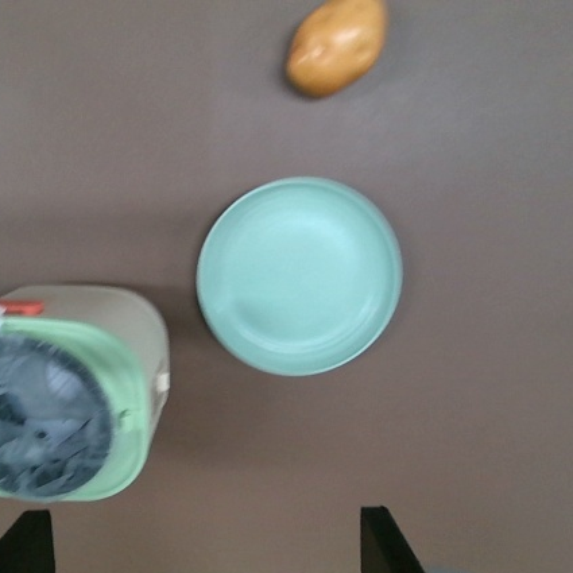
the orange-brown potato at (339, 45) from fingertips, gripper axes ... right: 8.7 cm, then up: 24.8 cm, then forward: 30.9 cm
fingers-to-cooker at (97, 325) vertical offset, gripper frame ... up: 2.0 cm
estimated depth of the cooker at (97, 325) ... 40.7 cm
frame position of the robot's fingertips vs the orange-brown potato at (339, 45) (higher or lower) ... lower
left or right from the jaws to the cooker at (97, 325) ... left
